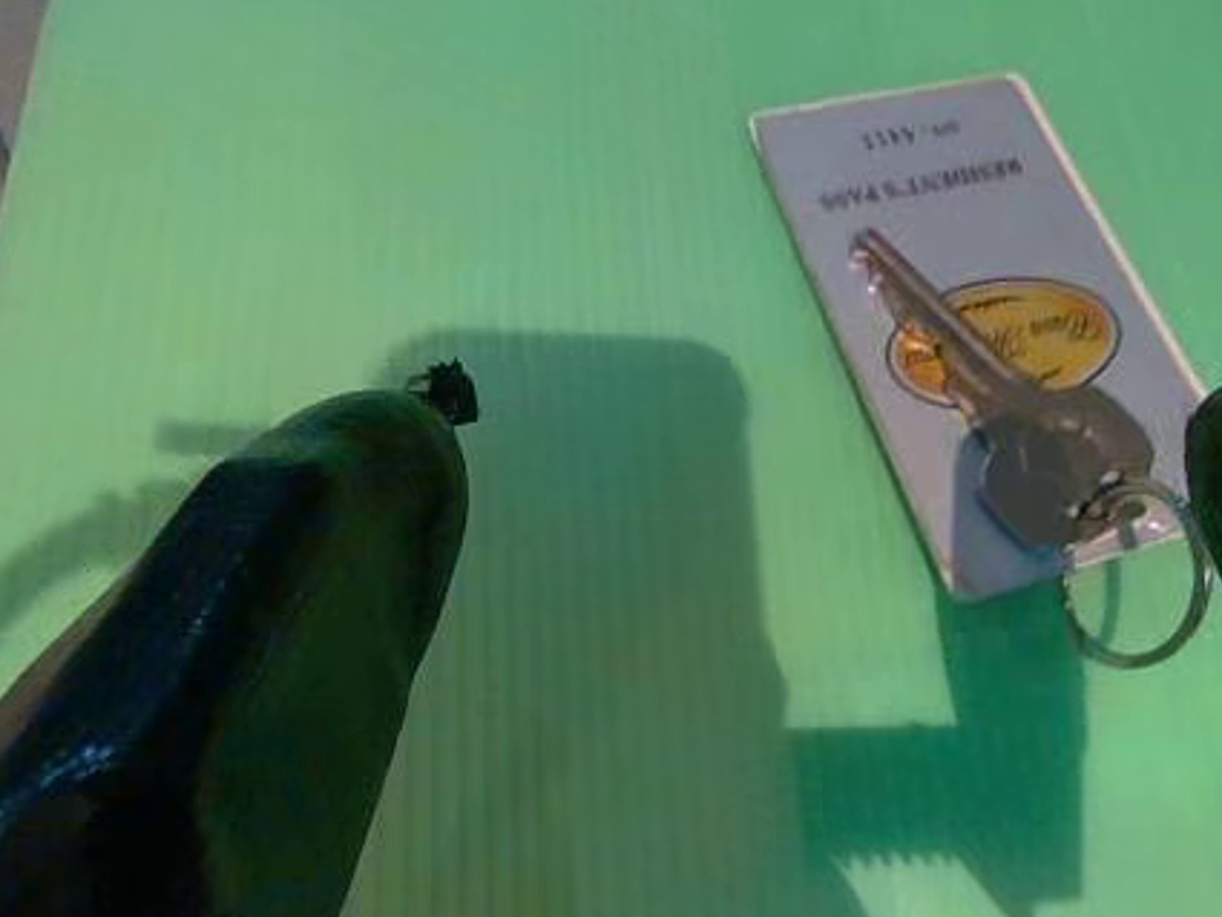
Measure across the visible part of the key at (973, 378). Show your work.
Real size ~ 4.9 cm
Endpoints: (869, 274), (1113, 518)
Apparent size = sqrt((1113 - 869)**2 + (518 - 274)**2) = 345 px
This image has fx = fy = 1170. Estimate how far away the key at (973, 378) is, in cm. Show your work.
Depth = focal length * real size / apparent size = 1170 * 4.9 / 345 = 16.6 cm
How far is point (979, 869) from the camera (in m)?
0.141
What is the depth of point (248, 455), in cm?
8.2
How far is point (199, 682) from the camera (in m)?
0.062
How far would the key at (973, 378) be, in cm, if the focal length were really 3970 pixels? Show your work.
Depth = focal length * real size / apparent size = 3970 * 4.9 / 345 = 56.4 cm
